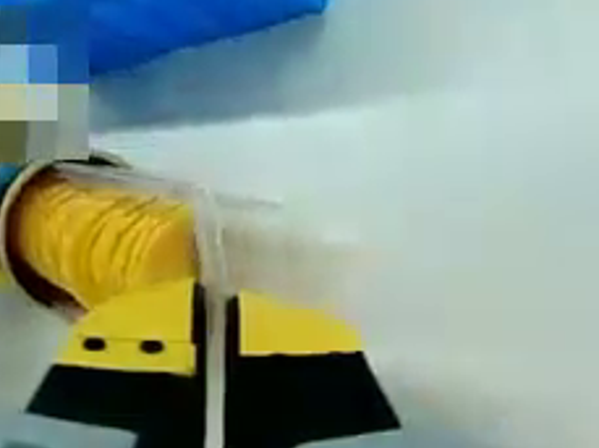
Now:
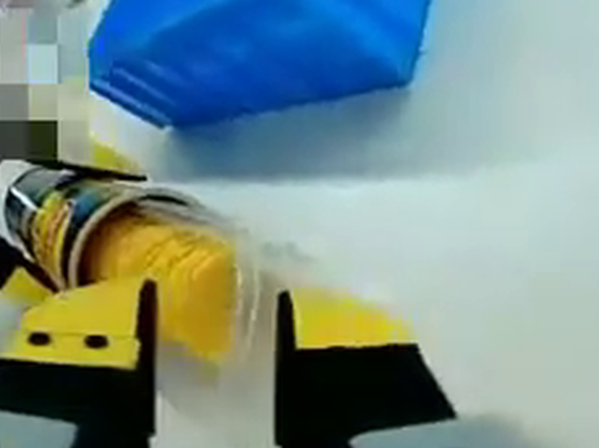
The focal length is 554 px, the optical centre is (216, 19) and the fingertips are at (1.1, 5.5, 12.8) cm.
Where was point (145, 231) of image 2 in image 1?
[81, 200]
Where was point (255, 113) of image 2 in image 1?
[167, 54]
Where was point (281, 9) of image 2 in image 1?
out of view
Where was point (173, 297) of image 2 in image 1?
[129, 272]
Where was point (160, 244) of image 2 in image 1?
[104, 214]
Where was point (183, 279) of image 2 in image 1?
[135, 251]
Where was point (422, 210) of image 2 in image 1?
[347, 145]
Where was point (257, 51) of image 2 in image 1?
out of view
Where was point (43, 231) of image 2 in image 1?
out of view
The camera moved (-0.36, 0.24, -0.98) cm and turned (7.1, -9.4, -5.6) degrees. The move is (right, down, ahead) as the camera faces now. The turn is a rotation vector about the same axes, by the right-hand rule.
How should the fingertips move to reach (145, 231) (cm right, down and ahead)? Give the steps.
Match in image 1: (81, 200)
Lens distortion: too large to triangulate
Depth by eye ≈ 18.8 cm
Right of the camera ≈ -2.6 cm
Down from the camera ≈ 7.7 cm
Offset = (right, down, depth) − fingertips = (-2.6, 7.7, 18.8) − (1.1, 5.5, 12.8) = (-3.7, 2.2, 6.0) cm
Would closing now pinch that exact spot? no
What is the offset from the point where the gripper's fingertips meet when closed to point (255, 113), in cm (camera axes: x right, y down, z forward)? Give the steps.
Match in image 1: (167, 54)
Lens distortion: too large to triangulate
Depth by eye ≈ 27.9 cm
Right of the camera = (x − centre x) × depth ÷ focal length = (255 − 216) × 27.9 ÷ 554 = 2.0 cm
Down from the camera = (y − centre y) × depth ÷ focal length = (113 − 19) × 27.9 ÷ 554 = 4.7 cm
Offset = (right, down, depth) − fingertips = (2.0, 4.7, 27.9) − (1.1, 5.5, 12.8) = (0.9, -0.8, 15.1) cm
Would closing now pinch that exact spot? no
